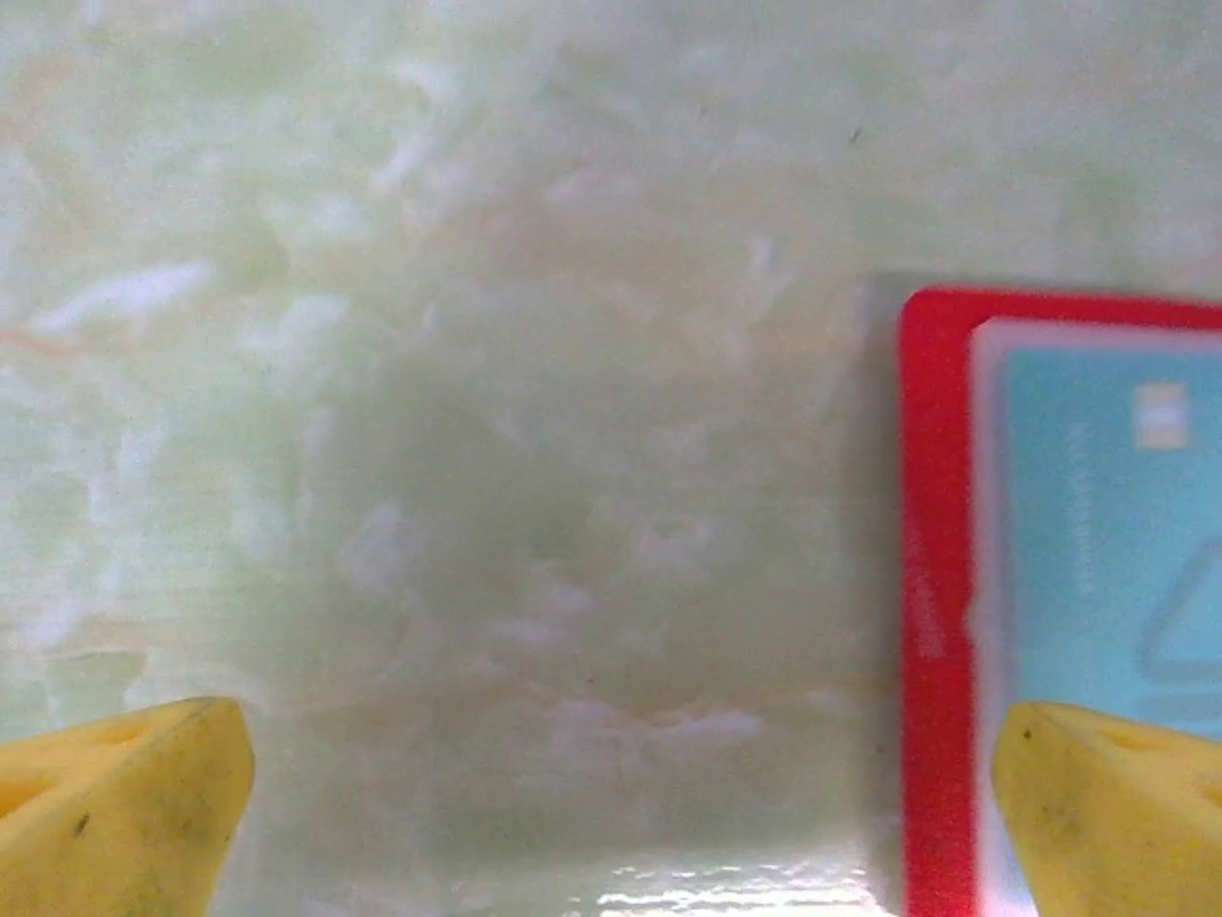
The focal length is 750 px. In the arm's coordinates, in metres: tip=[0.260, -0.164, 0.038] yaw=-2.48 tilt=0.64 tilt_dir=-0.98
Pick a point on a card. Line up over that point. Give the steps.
Card: pixel (1108, 535)
Going straight down, the gripper lands at: (610, 660)
Offset right in the picture: about 0.080 m
Offset up in the picture: about 0.021 m
Picture right, in the arm's axes = (cos(yaw), sin(yaw)) = (cos(-2.48), sin(-2.48)) = (-0.789, -0.614)
Picture up, in the arm's axes = (-sin(yaw), cos(yaw)) = (0.614, -0.789)
Move = offset right * picture right + offset up * picture up = 0.080 * (-0.789, -0.614) + 0.021 * (0.614, -0.789) = (-0.050, -0.066) m
New position = tip + move = (0.260, -0.164) + (-0.050, -0.066) = (0.210, -0.230) m
Distance to move = sqrt((-0.050)^2 + (-0.066)^2) = 0.083 m
Lined up before the move (within 0.02 m)? 0.083 >= 0.02, so no
